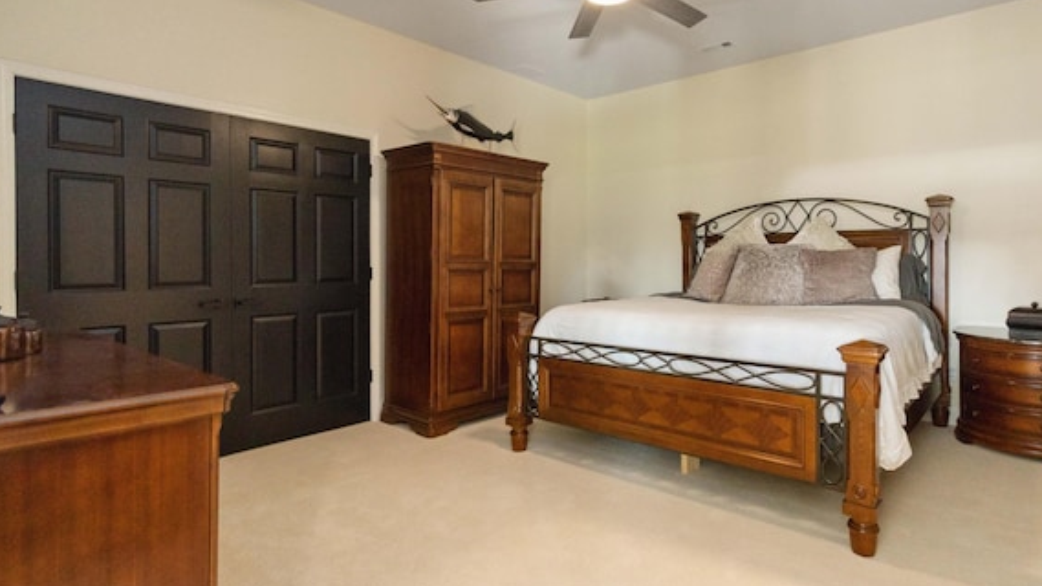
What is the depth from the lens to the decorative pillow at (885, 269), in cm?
374.8
